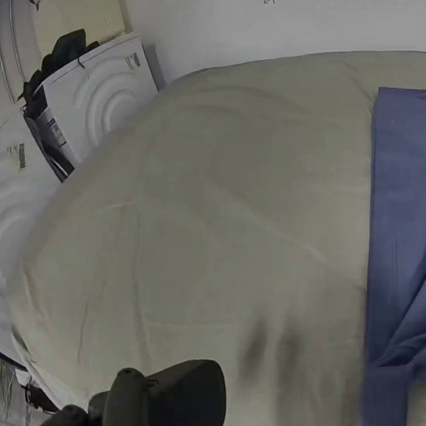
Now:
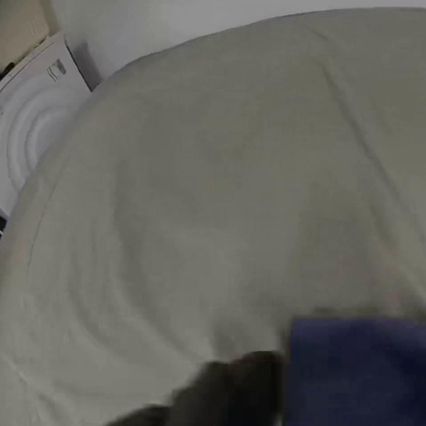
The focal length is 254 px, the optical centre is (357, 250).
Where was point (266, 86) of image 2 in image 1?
[330, 87]
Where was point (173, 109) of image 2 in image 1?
[274, 92]
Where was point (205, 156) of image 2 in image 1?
[307, 106]
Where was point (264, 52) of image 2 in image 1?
[321, 72]
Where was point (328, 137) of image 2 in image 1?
[364, 102]
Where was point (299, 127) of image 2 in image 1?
[351, 100]
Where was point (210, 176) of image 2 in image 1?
[313, 110]
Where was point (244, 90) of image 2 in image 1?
[318, 87]
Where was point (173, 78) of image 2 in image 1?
[259, 80]
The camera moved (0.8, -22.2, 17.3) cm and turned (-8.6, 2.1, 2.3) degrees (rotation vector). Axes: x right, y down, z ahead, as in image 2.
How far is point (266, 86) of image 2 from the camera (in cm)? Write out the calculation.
Same point in image 1: (330, 87)
Lens distortion: too large to triangulate
Depth by eye ~ 21.0 cm
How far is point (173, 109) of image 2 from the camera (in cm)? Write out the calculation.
Same point in image 1: (274, 92)
Lens distortion: too large to triangulate
Depth by eye ~ 20.9 cm
